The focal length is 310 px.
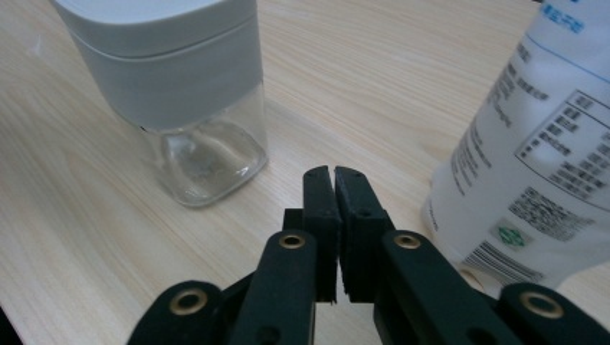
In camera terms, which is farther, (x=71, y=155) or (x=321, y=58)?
(x=321, y=58)

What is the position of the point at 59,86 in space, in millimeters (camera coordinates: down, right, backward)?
(-72, -204, -258)

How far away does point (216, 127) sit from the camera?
154 millimetres

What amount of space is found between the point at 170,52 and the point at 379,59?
23.5 centimetres

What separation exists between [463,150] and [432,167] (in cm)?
8.4

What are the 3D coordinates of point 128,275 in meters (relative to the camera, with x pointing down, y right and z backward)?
(0.054, -0.092, -0.163)

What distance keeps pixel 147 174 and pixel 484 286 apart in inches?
8.25

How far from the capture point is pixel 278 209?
0.19 meters

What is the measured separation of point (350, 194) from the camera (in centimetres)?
8.5

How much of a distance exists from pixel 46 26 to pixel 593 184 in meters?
0.44

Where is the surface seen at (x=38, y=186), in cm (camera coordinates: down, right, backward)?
(0.8, -16.8, -19.6)

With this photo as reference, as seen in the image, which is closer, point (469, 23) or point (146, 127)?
point (146, 127)

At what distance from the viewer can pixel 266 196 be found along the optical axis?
7.81 inches

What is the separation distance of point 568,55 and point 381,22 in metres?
0.30

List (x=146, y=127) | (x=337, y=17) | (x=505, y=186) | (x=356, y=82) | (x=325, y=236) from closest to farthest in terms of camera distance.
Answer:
(x=325, y=236) < (x=505, y=186) < (x=146, y=127) < (x=356, y=82) < (x=337, y=17)

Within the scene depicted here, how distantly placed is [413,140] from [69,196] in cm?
23.6

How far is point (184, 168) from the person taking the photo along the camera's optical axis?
161mm

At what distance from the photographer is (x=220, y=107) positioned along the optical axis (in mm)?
145

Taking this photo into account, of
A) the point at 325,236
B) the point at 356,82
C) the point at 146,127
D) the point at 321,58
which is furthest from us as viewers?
the point at 321,58

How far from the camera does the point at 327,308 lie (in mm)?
158

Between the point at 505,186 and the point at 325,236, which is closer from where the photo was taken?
the point at 325,236

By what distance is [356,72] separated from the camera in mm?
288

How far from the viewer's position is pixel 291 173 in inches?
8.27
